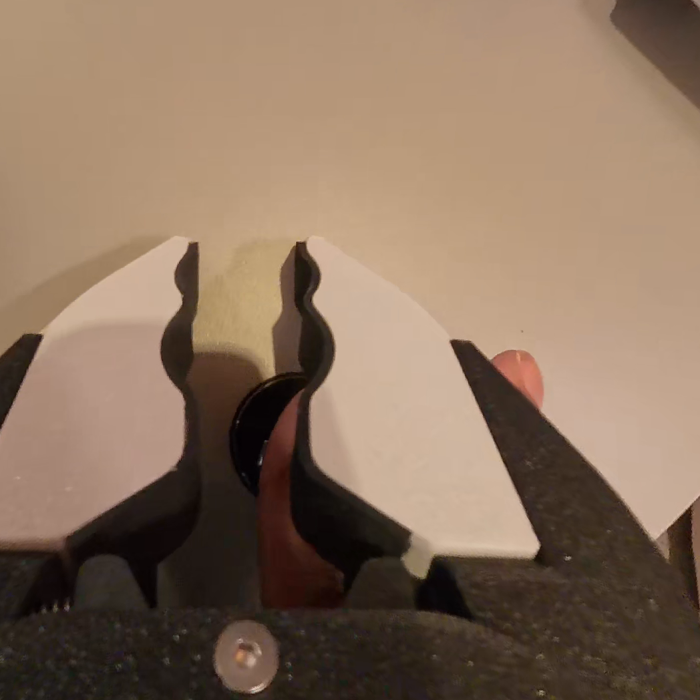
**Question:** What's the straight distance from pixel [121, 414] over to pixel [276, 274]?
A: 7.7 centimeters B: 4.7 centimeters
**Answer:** A

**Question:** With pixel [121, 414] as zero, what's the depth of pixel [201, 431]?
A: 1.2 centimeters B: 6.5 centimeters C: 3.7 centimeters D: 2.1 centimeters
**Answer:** B

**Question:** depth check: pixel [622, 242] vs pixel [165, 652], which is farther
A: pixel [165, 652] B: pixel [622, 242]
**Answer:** B

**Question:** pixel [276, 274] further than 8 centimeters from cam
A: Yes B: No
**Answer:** A

